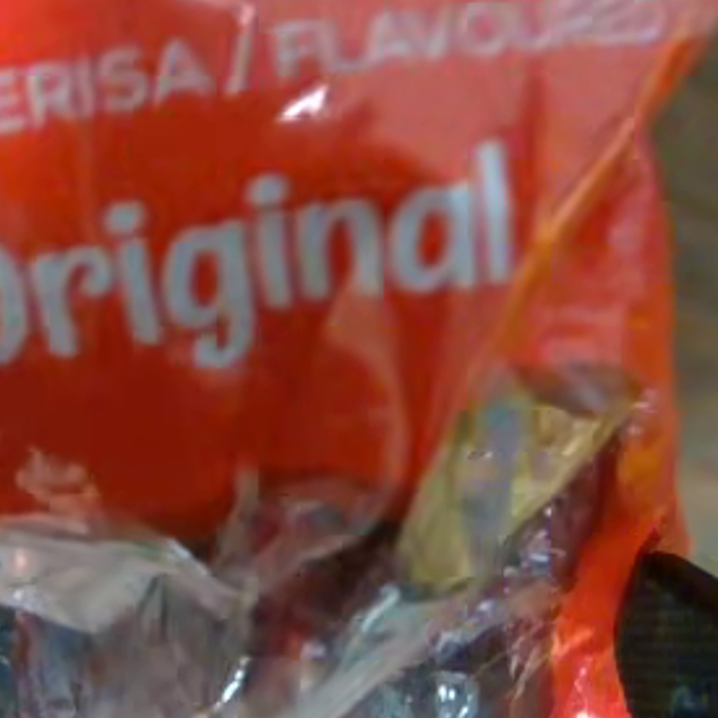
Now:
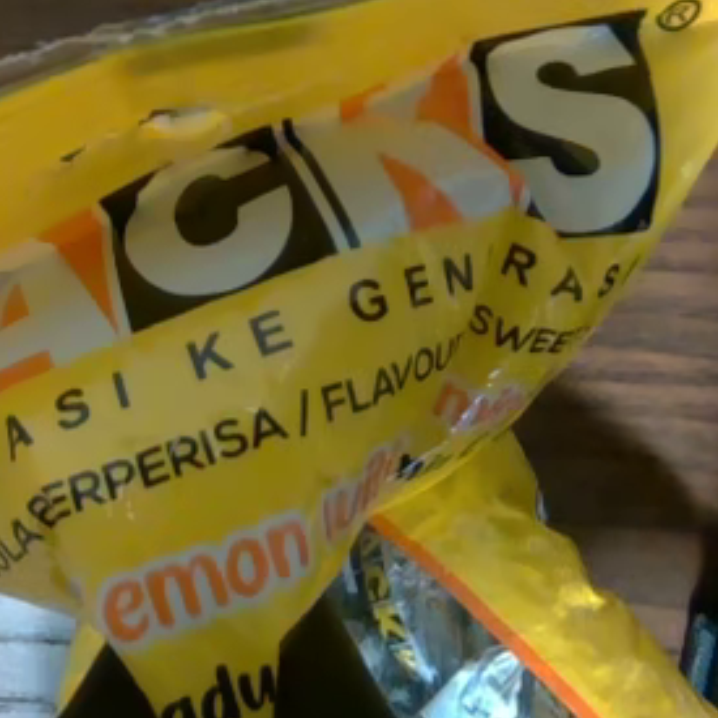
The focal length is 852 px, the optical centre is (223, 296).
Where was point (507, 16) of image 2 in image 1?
out of view
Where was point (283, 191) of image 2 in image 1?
out of view
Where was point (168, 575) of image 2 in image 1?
moved
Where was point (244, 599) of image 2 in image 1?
moved
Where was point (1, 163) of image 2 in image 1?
out of view
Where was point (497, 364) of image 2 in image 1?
moved
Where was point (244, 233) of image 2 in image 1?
out of view
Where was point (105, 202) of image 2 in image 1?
out of view
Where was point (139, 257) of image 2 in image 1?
out of view
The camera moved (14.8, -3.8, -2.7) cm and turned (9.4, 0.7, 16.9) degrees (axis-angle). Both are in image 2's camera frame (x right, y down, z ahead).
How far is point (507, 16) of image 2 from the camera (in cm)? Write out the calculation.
Same point in image 1: out of view, so can't triangulate
Depth by eye ≈ 7.6 cm
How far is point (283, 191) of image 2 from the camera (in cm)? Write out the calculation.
Same point in image 1: out of view, so can't triangulate
Depth by eye ≈ 7.5 cm
